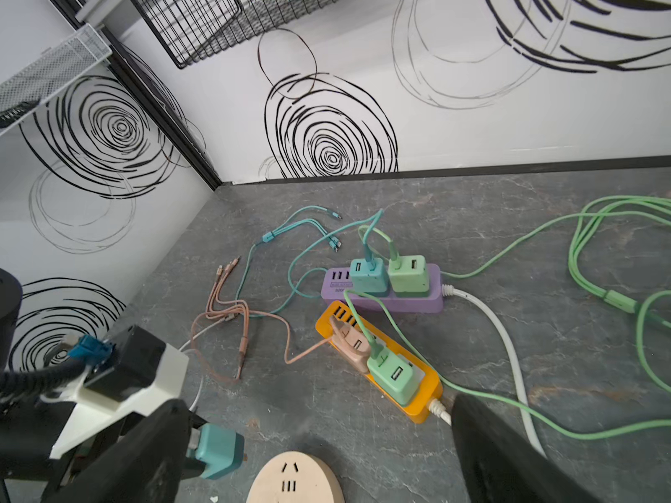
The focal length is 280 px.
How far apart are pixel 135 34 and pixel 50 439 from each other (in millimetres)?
733

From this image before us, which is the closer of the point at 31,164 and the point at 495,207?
the point at 495,207

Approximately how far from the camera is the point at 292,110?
1.897 ft

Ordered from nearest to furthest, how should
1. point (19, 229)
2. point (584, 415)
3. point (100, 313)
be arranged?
point (584, 415), point (19, 229), point (100, 313)

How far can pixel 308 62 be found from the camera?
487 mm

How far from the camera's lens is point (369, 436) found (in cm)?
30.6

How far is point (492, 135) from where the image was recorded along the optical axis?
452mm

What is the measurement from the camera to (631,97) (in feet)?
1.171

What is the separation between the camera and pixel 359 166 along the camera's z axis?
1.998 feet

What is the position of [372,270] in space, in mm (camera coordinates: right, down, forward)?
(42, 21, 331)

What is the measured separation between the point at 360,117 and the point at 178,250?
1.728 feet

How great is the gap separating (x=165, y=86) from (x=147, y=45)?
8.9 centimetres

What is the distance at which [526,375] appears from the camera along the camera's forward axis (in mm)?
288

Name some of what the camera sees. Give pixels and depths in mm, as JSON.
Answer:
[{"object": "socket", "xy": [296, 479], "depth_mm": 281}, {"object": "plug", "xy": [219, 450], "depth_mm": 241}, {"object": "orange power strip", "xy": [422, 409], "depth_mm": 277}]

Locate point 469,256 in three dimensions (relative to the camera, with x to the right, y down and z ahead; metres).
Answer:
(0.176, 0.006, 0.383)

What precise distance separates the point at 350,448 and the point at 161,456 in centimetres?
27.9

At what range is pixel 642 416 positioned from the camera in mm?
246

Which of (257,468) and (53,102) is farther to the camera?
(53,102)
